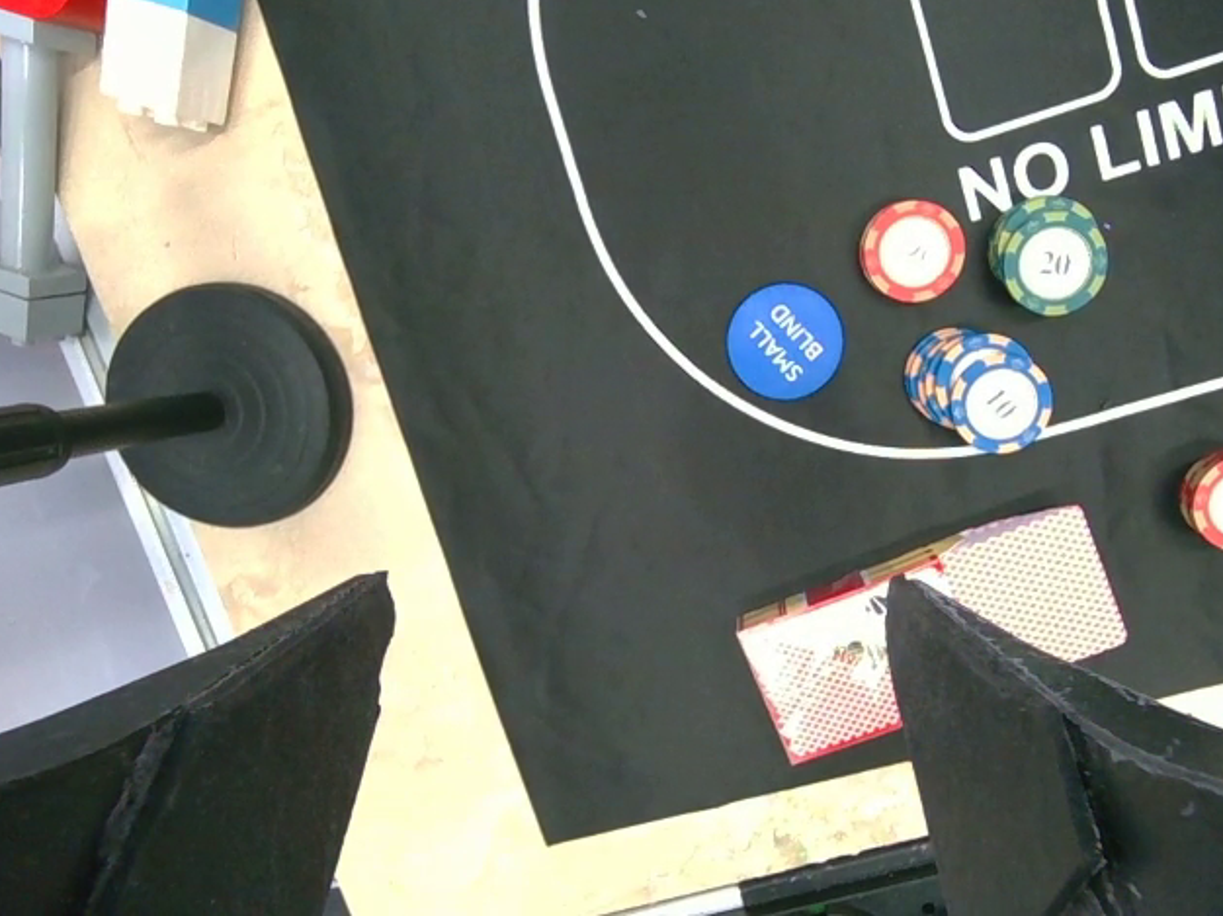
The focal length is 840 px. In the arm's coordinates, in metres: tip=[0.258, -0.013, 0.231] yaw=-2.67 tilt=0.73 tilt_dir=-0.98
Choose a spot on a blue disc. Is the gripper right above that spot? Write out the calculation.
Blue disc: at (788, 325)
Spot straight below the gripper: (713, 452)
Offset right in the picture ~ 0.032 m
Offset up in the picture ~ 0.056 m
Picture right, in the arm's axes = (cos(yaw), sin(yaw)) = (cos(-2.67), sin(-2.67)) = (-0.891, -0.454)
Picture up, in the arm's axes = (-sin(yaw), cos(yaw)) = (0.454, -0.891)
Move = offset right * picture right + offset up * picture up = 0.032 * (-0.891, -0.454) + 0.056 * (0.454, -0.891) = (-0.003, -0.064) m
Target = tip + move = (0.258, -0.013) + (-0.003, -0.064) = (0.255, -0.077) m
Length of the move = sqrt((-0.003)**2 + (-0.064)**2) = 0.064 m
Lined up (within 0.02 m)? 0.064 >= 0.02, so no
